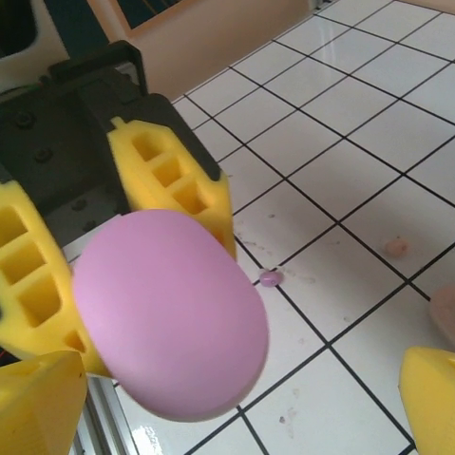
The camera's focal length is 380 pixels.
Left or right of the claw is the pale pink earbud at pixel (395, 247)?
Right
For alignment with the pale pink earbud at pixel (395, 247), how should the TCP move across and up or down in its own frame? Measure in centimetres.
Right 16.0 cm, down 11.0 cm
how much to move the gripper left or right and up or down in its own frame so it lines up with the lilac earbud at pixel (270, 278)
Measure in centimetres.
Right 3.6 cm, down 14.9 cm
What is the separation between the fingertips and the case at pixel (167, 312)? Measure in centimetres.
~2.4 cm
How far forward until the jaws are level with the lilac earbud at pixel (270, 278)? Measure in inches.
~10.4 in
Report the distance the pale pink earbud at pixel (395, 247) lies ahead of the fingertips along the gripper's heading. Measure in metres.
~0.262 m
